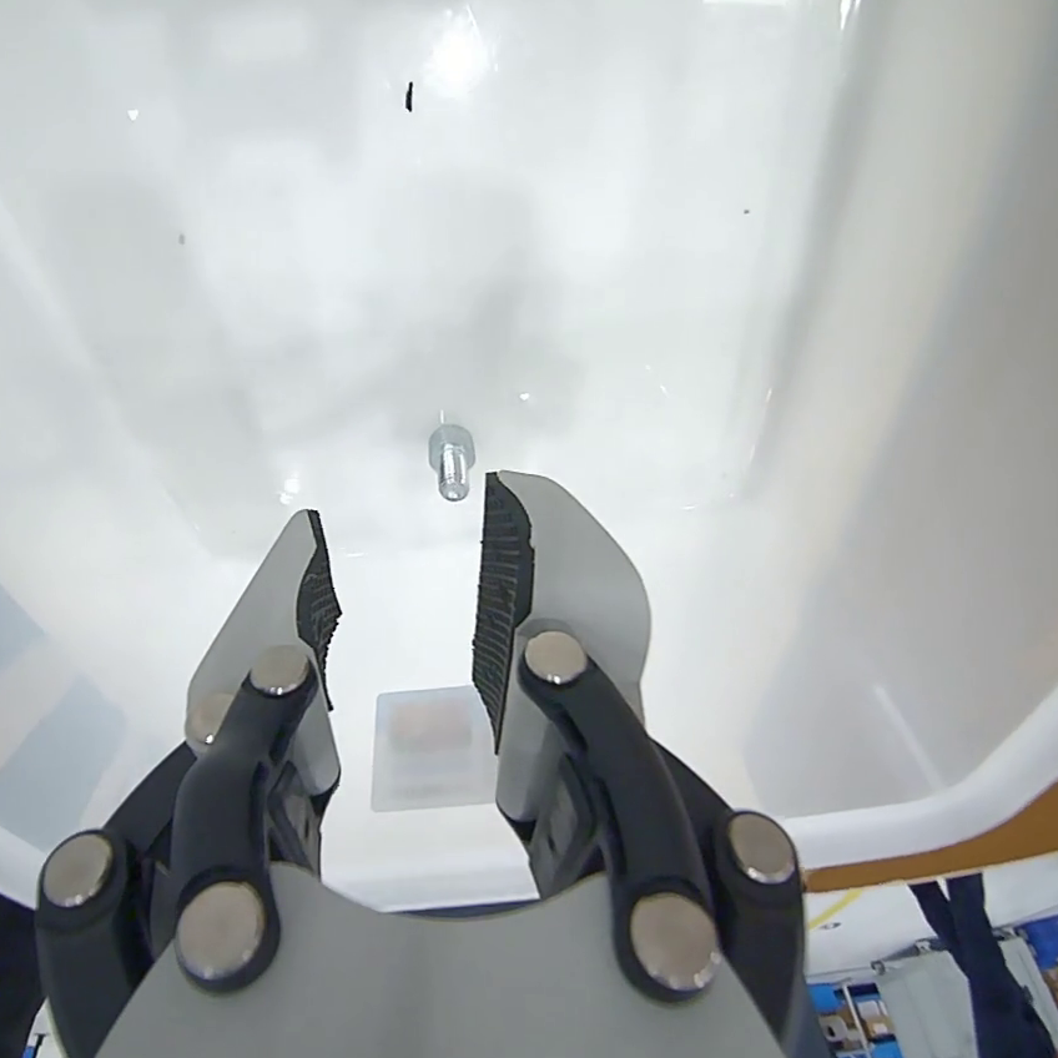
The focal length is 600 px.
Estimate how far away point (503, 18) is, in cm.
10.2
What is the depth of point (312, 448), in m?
0.17
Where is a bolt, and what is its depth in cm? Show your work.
Location: (451, 459)
Edge pixels: (452, 424), (452, 502)
Size in the image = 502 − 424 = 78 px
True size ≈ 2.1 cm
Depth = focal length × true size ÷ size in the image = 600 × 2.1 ÷ 78 = 16.2 cm
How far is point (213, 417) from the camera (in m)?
0.16
